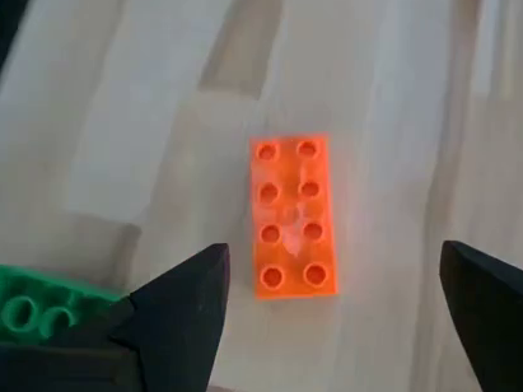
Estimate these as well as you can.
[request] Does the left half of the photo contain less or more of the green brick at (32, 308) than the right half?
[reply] More
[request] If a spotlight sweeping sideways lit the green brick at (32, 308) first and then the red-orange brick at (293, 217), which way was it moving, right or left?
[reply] Right
